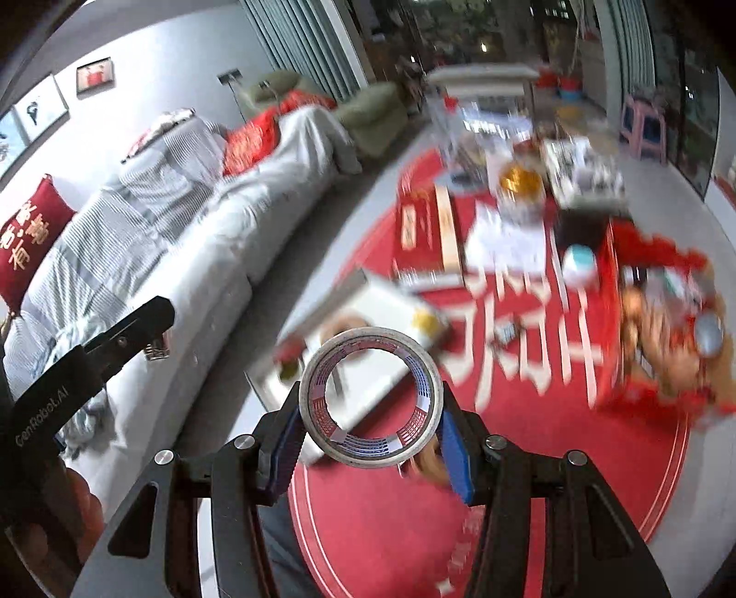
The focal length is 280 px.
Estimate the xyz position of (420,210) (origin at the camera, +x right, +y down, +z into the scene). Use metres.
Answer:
(0.106, -0.226, 0.581)

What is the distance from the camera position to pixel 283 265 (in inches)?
54.84

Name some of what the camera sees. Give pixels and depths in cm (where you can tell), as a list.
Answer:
- small teal-topped white pot (581, 262): 34.8 cm
- gold-lidded jar (521, 184): 43.4 cm
- large red carton (663, 322)

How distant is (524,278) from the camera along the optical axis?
1.404 feet

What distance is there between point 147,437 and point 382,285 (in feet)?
3.003

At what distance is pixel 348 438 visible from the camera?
10.4 cm

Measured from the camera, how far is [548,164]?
47.7 centimetres

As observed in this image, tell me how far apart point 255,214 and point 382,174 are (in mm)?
1008

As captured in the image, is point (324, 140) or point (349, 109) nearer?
point (324, 140)

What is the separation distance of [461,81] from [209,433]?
2.321 metres

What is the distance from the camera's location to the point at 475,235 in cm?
51.0

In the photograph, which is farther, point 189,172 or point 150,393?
point 189,172

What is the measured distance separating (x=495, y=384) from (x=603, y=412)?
168 millimetres

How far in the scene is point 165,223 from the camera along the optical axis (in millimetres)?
1108

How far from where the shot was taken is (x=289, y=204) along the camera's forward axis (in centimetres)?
119.7

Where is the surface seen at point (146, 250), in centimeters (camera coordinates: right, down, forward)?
(-108.9, -31.0, 103.0)

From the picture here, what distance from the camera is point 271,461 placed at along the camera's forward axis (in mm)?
67

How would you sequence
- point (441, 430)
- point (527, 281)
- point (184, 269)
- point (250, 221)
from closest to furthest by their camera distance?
1. point (441, 430)
2. point (527, 281)
3. point (184, 269)
4. point (250, 221)
